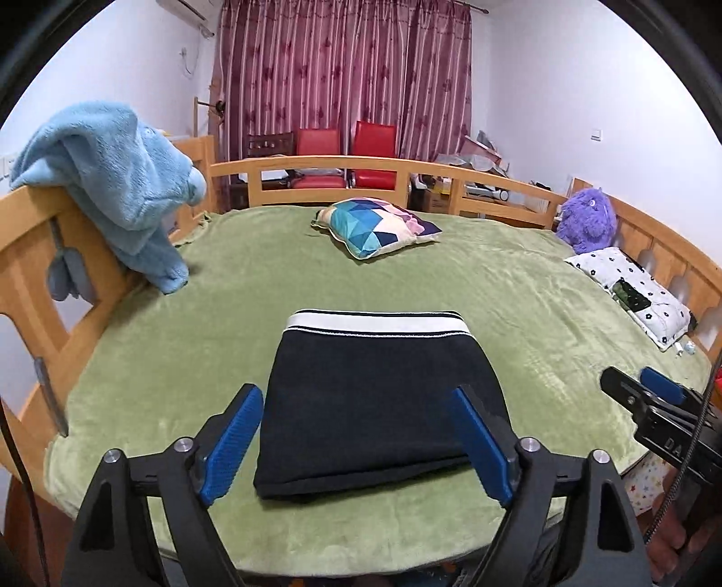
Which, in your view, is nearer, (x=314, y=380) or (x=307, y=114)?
(x=314, y=380)

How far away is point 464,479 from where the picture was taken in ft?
0.95

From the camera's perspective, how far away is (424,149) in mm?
2180

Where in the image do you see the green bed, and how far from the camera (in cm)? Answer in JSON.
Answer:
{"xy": [518, 292], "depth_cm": 69.8}

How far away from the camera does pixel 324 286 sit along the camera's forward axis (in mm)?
651

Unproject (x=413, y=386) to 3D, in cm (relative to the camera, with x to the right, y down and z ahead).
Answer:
(7.6, 9.6, 35.8)

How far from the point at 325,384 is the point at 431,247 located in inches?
26.97

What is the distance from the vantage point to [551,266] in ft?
2.97

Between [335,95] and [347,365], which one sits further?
[335,95]

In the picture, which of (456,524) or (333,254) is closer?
(456,524)

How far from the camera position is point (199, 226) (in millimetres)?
969

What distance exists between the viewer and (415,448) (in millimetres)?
276

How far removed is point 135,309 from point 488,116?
299.0 centimetres

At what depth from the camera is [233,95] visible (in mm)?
1660

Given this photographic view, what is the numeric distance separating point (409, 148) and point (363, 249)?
6.522 ft

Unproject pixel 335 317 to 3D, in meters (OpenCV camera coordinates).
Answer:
(-0.032, 0.004, 0.433)

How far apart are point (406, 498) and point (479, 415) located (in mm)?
259

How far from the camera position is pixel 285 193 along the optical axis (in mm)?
1096

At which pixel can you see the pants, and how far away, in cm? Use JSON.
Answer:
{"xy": [379, 402], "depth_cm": 34.1}
